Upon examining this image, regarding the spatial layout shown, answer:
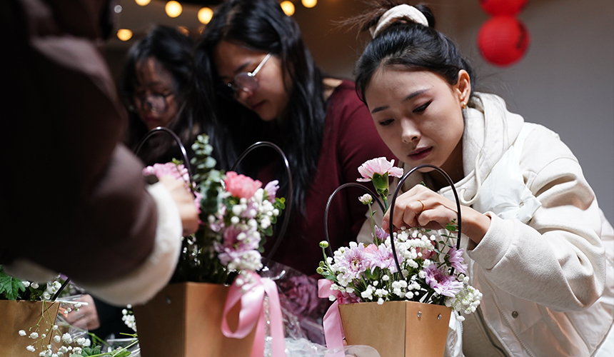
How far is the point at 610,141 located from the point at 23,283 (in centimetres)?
182

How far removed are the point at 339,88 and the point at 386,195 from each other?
0.90 m

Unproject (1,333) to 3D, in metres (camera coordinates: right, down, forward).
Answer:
(-0.57, 0.29, 1.01)

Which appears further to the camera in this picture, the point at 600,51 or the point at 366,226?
the point at 600,51

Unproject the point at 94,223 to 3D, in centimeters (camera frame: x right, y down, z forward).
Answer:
(-24, 5, 62)

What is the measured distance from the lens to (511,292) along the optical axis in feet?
3.66

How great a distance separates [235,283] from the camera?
2.83 feet

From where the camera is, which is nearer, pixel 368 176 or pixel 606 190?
pixel 368 176

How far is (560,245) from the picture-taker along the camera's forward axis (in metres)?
1.14

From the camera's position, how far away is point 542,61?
2.09 m

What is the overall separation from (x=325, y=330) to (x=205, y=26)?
4.22 feet

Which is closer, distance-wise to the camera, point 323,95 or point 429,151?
point 429,151

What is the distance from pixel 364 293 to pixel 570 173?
2.00 ft

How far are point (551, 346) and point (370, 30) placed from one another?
3.17ft

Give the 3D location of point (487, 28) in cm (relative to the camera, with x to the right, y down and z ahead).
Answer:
(47, -39, 139)

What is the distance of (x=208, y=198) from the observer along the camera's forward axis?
0.81 meters

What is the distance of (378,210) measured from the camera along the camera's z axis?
4.94ft

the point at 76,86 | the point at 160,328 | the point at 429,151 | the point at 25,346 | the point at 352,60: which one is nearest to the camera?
the point at 76,86

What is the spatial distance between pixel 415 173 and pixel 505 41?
405 mm

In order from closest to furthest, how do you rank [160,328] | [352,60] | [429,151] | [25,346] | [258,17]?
[160,328], [25,346], [429,151], [258,17], [352,60]

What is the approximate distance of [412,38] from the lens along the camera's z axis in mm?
1370

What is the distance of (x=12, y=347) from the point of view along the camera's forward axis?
3.29 ft

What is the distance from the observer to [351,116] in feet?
5.93
